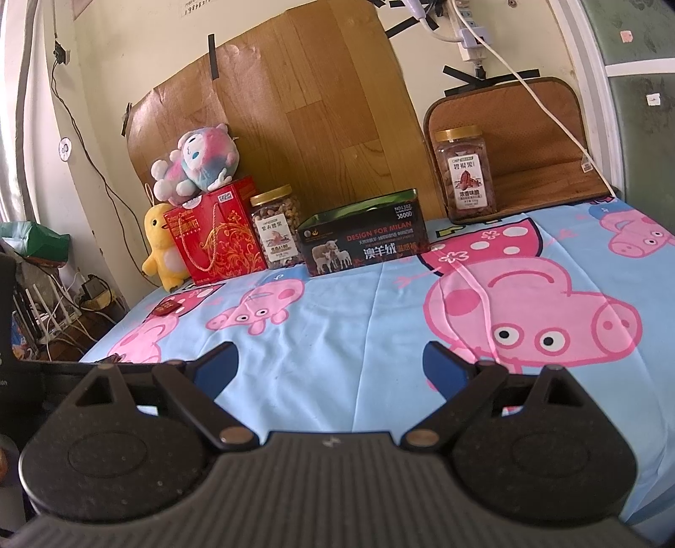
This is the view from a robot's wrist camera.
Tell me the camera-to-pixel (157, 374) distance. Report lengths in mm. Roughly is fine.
78

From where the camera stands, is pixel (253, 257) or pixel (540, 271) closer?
pixel (540, 271)

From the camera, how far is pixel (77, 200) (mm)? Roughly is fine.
686

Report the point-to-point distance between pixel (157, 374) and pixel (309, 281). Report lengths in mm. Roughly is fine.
419

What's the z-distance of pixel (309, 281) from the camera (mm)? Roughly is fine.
497

